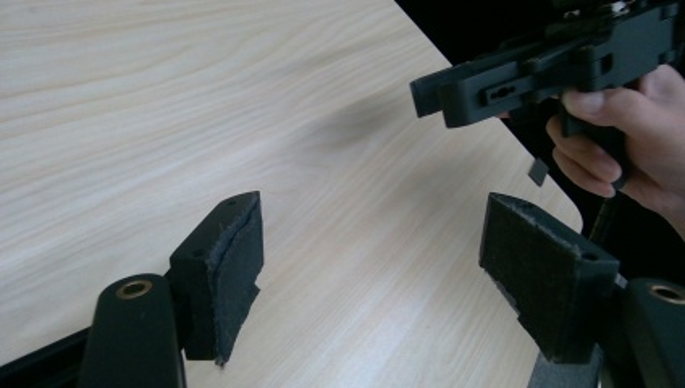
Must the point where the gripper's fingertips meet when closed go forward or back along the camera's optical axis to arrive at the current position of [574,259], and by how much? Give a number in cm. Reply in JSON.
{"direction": "back", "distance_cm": 4.6}

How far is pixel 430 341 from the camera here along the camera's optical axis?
252 mm

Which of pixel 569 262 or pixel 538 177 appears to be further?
pixel 538 177

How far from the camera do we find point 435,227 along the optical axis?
0.306 m

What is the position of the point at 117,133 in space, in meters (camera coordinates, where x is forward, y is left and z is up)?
(0.215, 0.140, 0.038)

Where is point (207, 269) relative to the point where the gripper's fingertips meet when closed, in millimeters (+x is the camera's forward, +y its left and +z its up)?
(-46, 36, -7)

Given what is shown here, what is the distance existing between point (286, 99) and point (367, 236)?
0.132m

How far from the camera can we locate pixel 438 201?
1.058ft

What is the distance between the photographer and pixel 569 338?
0.230 feet

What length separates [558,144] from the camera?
226mm

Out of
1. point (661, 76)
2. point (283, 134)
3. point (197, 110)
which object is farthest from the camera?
point (283, 134)

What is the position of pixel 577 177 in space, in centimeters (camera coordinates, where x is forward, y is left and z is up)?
(22.5, -15.2, 1.1)

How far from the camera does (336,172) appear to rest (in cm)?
28.2

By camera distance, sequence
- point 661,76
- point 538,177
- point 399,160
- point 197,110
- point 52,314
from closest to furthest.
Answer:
point 52,314 < point 661,76 < point 197,110 < point 399,160 < point 538,177

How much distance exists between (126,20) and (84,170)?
12.8 centimetres

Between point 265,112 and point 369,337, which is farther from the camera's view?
point 265,112

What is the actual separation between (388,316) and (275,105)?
0.601 ft

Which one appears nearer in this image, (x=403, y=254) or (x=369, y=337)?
(x=369, y=337)

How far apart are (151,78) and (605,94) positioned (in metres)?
0.278

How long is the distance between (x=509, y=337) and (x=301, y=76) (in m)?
0.285

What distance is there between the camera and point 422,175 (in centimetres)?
32.8

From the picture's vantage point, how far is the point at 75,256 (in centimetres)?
17.8

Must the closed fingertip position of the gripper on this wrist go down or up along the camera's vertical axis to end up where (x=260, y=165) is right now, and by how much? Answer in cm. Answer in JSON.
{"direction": "up", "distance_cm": 2.8}

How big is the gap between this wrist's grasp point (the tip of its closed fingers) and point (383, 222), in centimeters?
17.1

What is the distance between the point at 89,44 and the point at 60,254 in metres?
0.145

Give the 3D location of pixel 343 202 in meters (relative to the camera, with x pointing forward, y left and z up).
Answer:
(0.272, 0.000, -0.007)

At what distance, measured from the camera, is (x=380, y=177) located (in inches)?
11.88
